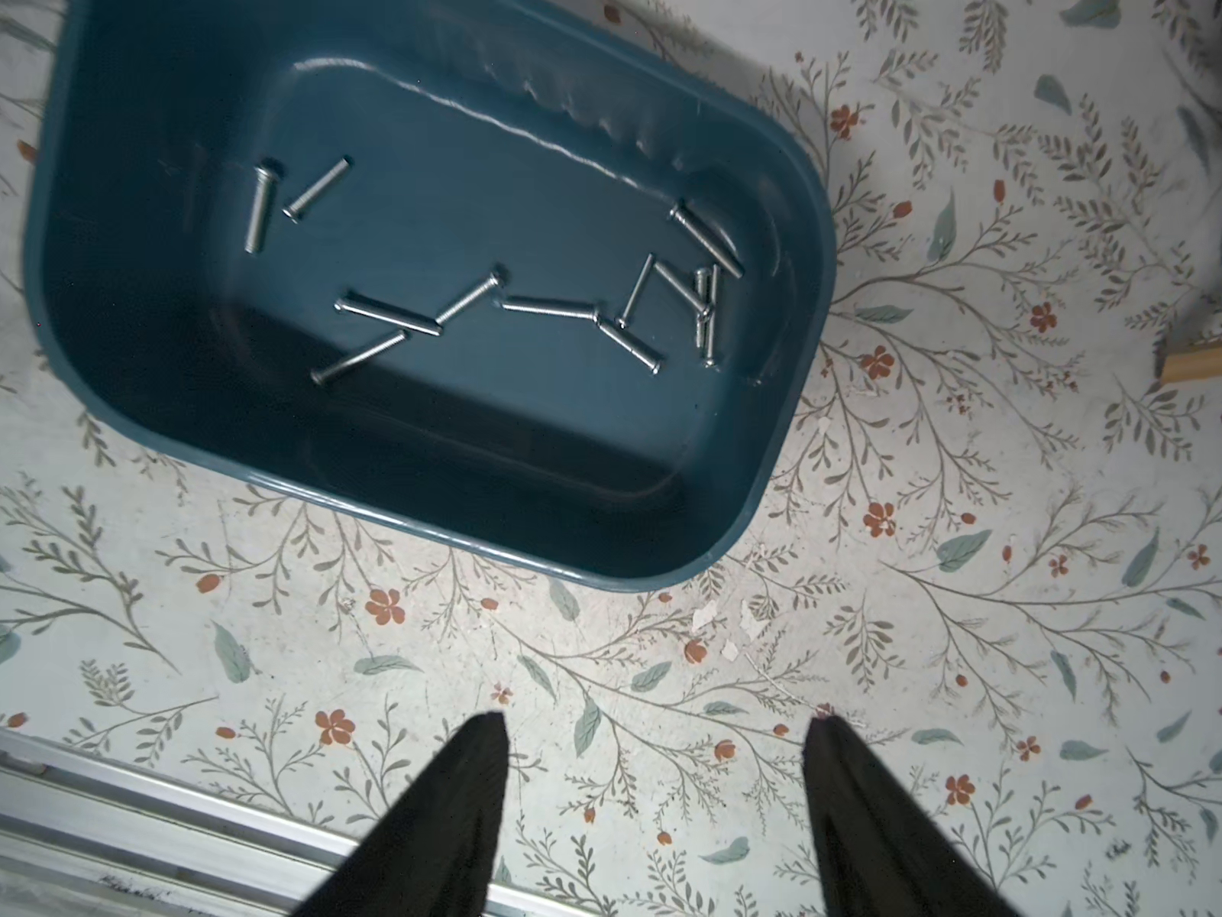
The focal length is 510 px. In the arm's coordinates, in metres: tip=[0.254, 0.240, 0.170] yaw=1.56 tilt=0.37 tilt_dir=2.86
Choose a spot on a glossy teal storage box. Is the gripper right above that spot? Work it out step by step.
Glossy teal storage box: at (149, 80)
Spot straight below the gripper: (636, 551)
Error right in the picture ≈ -0.162 m
Error up in the picture ≈ 0.154 m
Picture right, in the arm's axes = (cos(yaw), sin(yaw)) = (cos(1.56), sin(1.56)) = (0.011, 1.000)
Picture up, in the arm's axes = (-sin(yaw), cos(yaw)) = (-1.000, 0.011)
Move = error right × picture right + error up × picture up = -0.162 × (0.011, 1.000) + 0.154 × (-1.000, 0.011) = (-0.156, -0.160) m
Goal = tip + move = (0.254, 0.240) + (-0.156, -0.160) = (0.098, 0.080) m
Length of the move = √((-0.156)² + (-0.160)²) = 0.223 m
Lined up (within 0.02 m)? 0.223 ≥ 0.02, so no
